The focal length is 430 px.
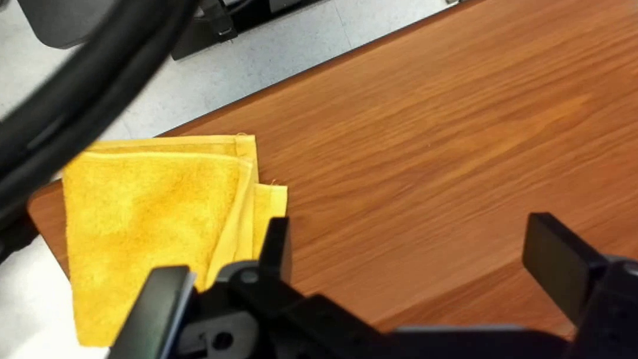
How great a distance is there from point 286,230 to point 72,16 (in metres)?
0.361

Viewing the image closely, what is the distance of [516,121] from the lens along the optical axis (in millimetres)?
397

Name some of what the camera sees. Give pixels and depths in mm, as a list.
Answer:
- table [459,128]: 394 mm
- towel [146,217]: 360 mm

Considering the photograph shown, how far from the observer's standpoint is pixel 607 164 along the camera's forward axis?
0.413 meters

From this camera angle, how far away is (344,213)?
0.400 meters

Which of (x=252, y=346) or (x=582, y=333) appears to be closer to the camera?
(x=582, y=333)

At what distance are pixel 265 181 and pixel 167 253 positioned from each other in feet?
0.333

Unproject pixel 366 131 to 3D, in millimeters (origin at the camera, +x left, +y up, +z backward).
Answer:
(-43, 43, -388)

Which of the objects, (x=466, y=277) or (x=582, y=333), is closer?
(x=582, y=333)

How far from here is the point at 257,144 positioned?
15.10 inches

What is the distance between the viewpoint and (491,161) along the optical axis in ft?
1.318

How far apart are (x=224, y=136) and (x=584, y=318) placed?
0.325m

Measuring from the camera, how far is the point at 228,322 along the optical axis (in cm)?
11.2

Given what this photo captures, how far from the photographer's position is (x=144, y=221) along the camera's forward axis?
0.360 m

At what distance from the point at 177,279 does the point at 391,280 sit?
13.03 inches

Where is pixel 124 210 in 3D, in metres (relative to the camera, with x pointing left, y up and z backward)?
(0.158, -0.026, -0.360)

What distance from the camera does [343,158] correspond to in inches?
15.39

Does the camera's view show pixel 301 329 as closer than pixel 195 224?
Yes
